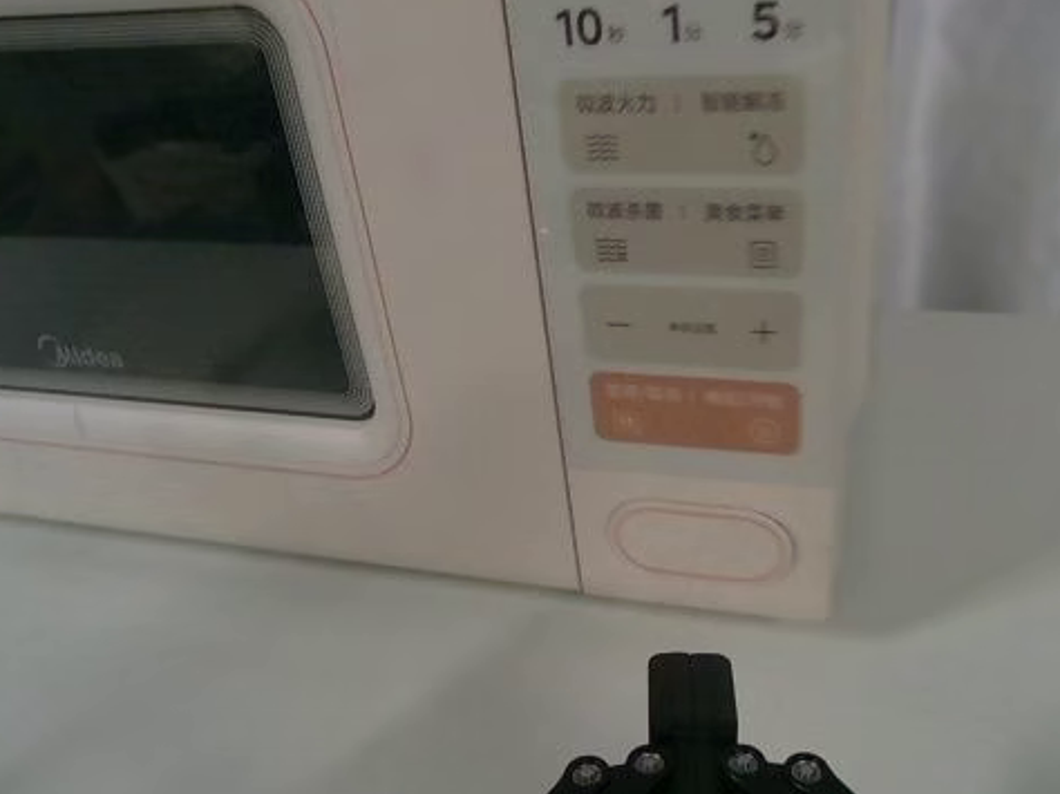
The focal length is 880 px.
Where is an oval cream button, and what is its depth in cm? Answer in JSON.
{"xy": [703, 537], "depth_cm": 26.4}
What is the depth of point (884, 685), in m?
0.269
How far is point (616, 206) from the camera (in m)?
0.218
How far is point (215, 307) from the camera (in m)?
0.275
